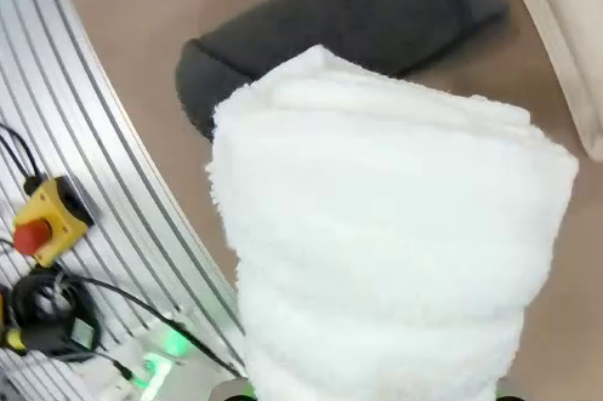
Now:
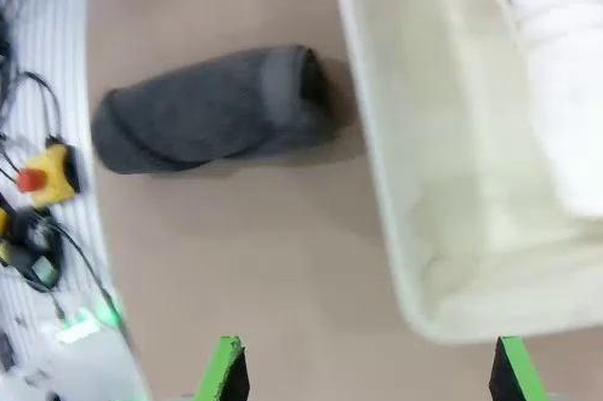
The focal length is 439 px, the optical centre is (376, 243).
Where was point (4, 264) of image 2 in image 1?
[21, 353]
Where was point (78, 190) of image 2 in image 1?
[91, 222]
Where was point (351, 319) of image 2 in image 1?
hidden
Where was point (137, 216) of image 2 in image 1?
hidden
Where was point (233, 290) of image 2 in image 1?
hidden
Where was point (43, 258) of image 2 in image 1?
[77, 320]
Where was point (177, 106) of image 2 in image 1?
[333, 21]
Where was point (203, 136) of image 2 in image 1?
[379, 51]
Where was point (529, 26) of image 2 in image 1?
out of view
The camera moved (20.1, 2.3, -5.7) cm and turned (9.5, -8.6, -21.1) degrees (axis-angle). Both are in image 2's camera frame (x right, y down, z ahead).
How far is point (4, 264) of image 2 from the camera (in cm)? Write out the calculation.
In image 1: (21, 353)
Lens distortion: too large to triangulate
Depth by eye ≈ 61.1 cm
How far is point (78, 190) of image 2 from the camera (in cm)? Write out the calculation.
In image 1: (91, 222)
Lens distortion: too large to triangulate
Depth by eye ≈ 57.2 cm
